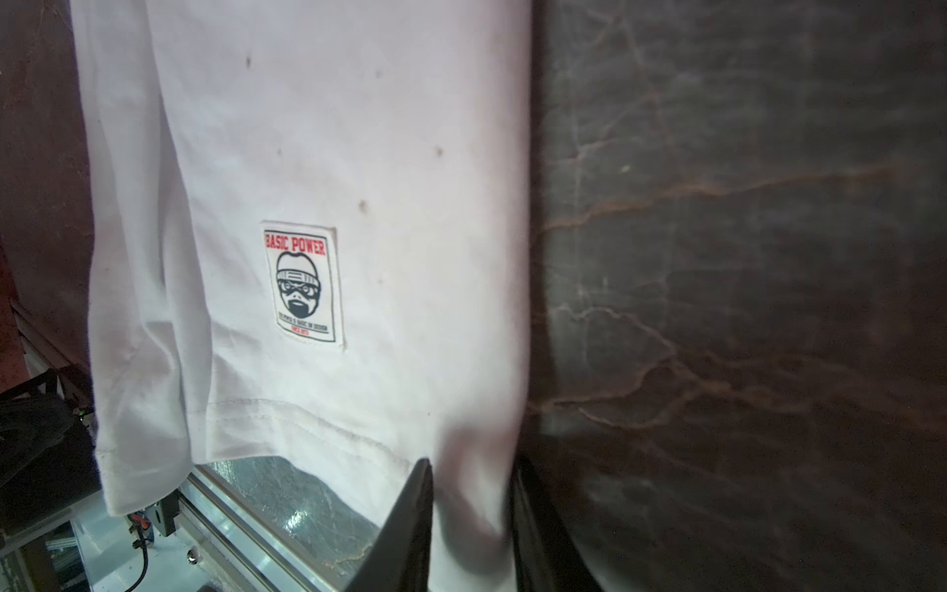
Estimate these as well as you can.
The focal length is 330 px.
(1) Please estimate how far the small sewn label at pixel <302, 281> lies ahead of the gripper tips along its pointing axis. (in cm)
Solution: About 4.1 centimetres.
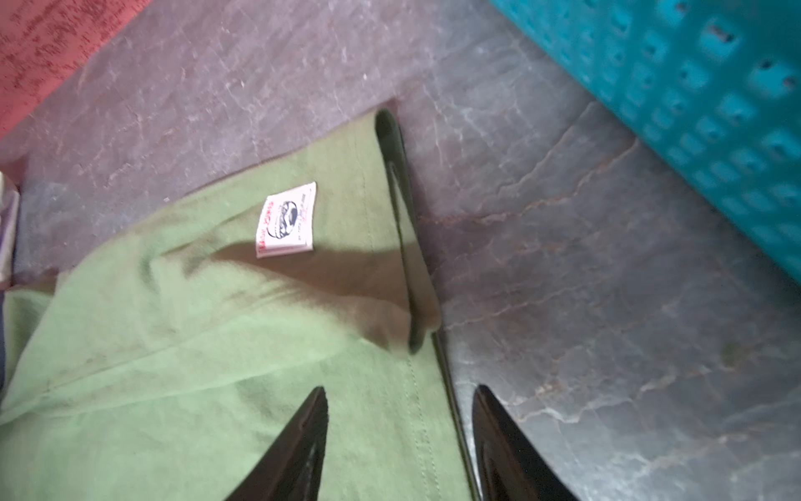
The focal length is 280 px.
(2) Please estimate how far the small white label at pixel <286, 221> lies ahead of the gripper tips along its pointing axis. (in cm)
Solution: About 9.2 centimetres.
